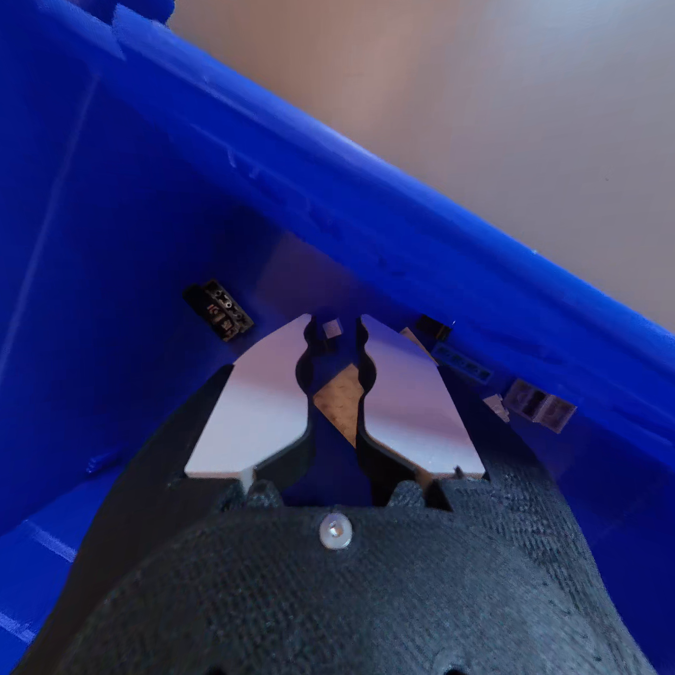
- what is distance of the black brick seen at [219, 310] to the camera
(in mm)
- 153 millimetres
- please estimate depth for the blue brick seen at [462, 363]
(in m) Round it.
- 0.14 metres
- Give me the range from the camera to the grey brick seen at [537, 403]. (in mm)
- 138 millimetres
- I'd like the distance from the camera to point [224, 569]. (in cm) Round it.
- 5 centimetres
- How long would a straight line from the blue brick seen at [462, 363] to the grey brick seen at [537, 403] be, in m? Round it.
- 0.04 metres
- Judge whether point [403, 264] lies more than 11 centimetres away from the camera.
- nope
